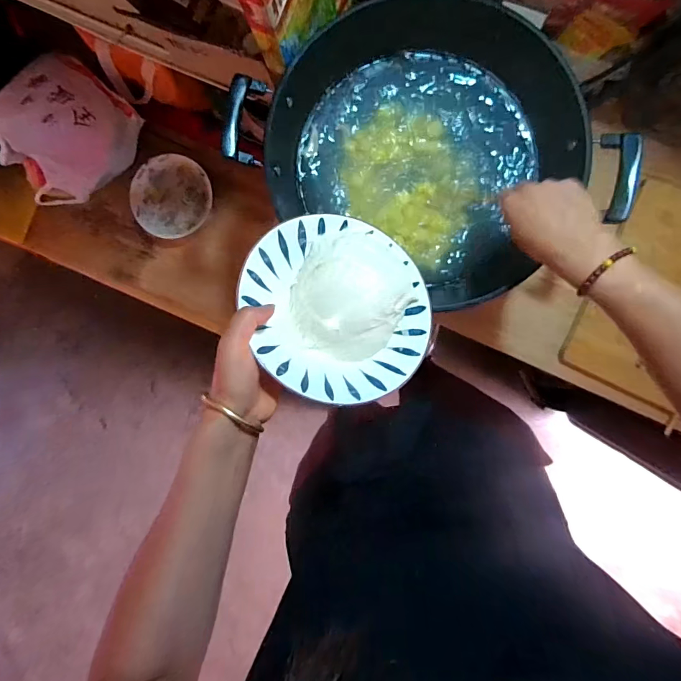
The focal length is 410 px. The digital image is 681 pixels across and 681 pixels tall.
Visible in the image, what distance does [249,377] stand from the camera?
348 millimetres

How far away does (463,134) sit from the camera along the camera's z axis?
20.64 inches

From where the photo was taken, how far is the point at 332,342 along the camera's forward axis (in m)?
0.418

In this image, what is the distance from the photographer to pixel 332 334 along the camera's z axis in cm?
41.6

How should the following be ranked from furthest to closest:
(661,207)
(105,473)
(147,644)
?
(105,473)
(661,207)
(147,644)

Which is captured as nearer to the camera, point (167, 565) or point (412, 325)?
point (167, 565)

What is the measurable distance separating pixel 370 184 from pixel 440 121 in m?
0.130

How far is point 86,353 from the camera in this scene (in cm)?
170.8

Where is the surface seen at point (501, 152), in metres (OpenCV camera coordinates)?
(0.219, -0.257, 0.522)

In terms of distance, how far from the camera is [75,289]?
1694 mm

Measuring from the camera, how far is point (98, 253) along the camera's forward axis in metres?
0.978

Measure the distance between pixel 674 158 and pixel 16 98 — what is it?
118.7 centimetres

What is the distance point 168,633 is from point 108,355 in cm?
160.2

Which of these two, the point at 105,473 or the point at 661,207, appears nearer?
the point at 661,207

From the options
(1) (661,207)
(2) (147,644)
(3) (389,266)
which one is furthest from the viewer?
(1) (661,207)

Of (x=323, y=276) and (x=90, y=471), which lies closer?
(x=323, y=276)

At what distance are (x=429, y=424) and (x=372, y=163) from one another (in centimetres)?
35.0

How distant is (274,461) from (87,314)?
1002mm

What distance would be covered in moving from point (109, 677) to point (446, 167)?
60.2 centimetres

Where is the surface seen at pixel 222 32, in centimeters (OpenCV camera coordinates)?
(-16.0, -41.7, 50.3)

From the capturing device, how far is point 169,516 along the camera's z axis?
0.348m

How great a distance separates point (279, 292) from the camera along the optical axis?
16.62 inches

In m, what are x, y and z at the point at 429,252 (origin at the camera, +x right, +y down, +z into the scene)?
(0.120, -0.122, 0.537)
